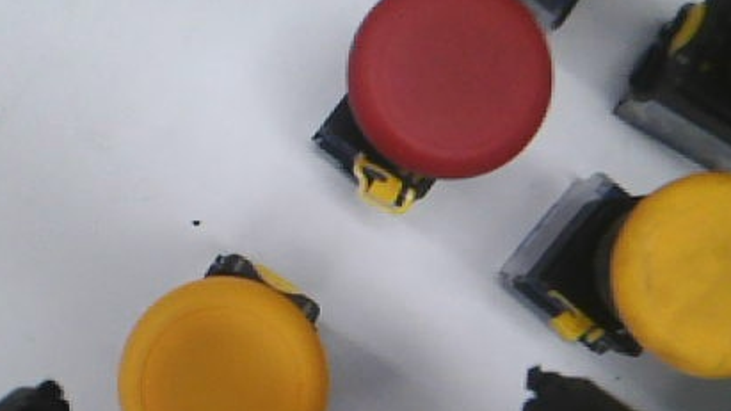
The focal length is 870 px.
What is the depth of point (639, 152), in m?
0.238
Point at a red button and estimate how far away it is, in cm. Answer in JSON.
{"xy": [452, 64], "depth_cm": 16.0}
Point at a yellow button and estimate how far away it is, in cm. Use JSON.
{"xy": [223, 376], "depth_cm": 15.7}
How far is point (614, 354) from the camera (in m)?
0.236
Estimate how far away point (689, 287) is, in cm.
16.1
